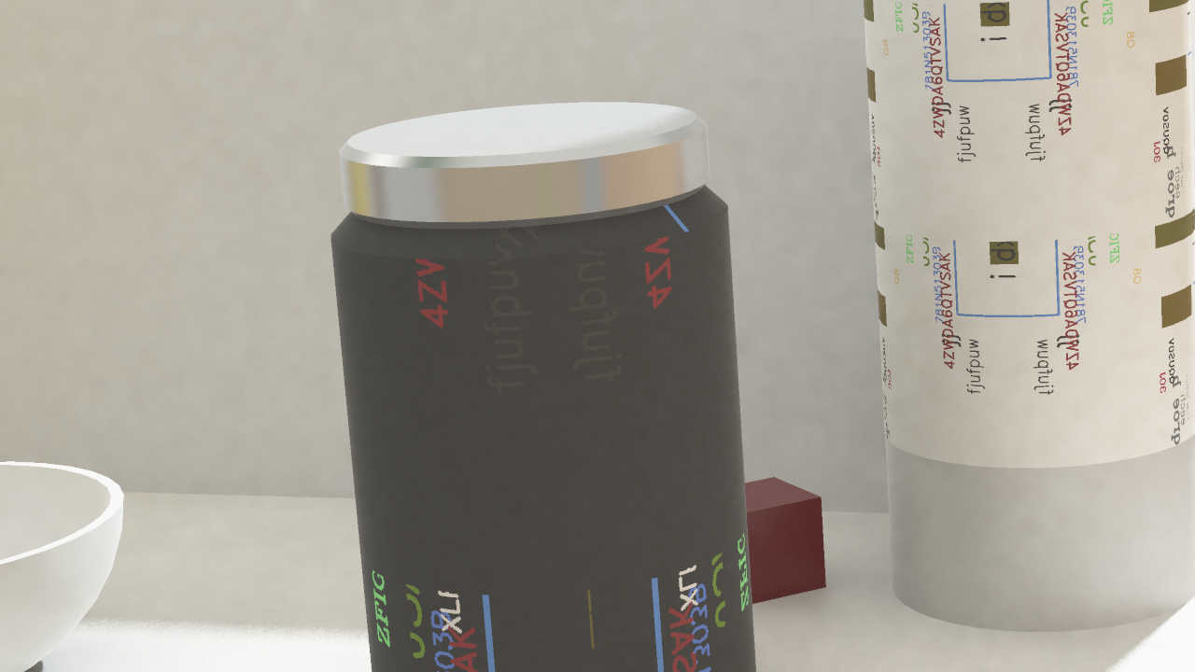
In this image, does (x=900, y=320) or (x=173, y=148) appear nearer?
(x=900, y=320)

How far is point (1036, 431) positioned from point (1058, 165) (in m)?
0.062

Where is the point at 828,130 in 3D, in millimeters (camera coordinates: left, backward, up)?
(-62, -704, 55)

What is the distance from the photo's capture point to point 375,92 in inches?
29.31

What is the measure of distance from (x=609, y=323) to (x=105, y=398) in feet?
1.001

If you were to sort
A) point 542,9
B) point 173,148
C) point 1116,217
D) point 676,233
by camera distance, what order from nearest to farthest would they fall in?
point 676,233 → point 1116,217 → point 542,9 → point 173,148

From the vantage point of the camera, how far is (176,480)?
79.5 centimetres

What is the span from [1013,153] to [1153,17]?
0.146 feet

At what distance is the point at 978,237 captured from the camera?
60.3 centimetres

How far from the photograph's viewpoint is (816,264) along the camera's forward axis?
0.714 metres

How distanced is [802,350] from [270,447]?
0.167 m

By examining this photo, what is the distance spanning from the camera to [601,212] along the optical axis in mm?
531

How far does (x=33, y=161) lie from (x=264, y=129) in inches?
3.06

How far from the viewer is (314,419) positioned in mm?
775

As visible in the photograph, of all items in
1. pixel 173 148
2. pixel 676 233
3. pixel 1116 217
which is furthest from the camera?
pixel 173 148

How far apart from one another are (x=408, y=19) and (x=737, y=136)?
100 mm

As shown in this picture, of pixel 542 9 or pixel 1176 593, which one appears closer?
pixel 1176 593

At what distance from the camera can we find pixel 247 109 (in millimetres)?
759

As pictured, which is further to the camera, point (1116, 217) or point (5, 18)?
point (5, 18)

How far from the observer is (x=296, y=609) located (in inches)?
26.67

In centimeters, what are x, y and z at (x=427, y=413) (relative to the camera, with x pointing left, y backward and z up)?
(3.5, -53.9, -1.6)

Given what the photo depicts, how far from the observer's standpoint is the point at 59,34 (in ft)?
2.536

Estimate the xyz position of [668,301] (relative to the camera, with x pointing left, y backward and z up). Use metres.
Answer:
(-0.015, -0.539, 0.007)
